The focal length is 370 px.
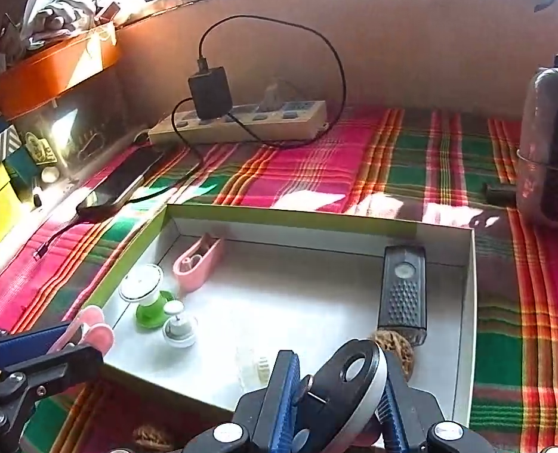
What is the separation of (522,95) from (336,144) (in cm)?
26.9

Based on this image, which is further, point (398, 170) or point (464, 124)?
point (464, 124)

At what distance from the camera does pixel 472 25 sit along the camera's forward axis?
1.216ft

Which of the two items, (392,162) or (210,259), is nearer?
(210,259)

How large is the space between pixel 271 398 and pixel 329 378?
0.021 m

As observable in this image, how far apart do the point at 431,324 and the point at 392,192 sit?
14.8cm

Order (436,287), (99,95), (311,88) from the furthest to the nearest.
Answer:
(99,95)
(311,88)
(436,287)

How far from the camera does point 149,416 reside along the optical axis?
191mm

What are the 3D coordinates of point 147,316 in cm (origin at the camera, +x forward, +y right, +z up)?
(24.6, -9.6, -6.2)

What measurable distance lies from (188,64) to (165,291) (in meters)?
0.438

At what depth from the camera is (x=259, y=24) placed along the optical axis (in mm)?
484

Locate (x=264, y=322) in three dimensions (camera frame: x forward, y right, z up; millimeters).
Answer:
(230, -10, -61)

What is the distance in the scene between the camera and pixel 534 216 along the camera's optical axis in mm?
239

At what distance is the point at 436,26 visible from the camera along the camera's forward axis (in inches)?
15.48

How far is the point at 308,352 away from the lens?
0.676 feet

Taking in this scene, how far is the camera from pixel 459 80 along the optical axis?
0.424 m

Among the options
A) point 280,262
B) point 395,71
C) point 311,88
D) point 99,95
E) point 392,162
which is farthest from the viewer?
point 99,95

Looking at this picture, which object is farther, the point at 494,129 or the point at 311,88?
the point at 311,88

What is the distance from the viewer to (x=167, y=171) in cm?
45.2

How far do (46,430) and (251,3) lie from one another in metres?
0.552

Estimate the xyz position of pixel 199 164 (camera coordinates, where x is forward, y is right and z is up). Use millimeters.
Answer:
(445, -100, 78)

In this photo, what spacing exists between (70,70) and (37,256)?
0.299 metres

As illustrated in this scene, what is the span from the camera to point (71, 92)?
501 millimetres
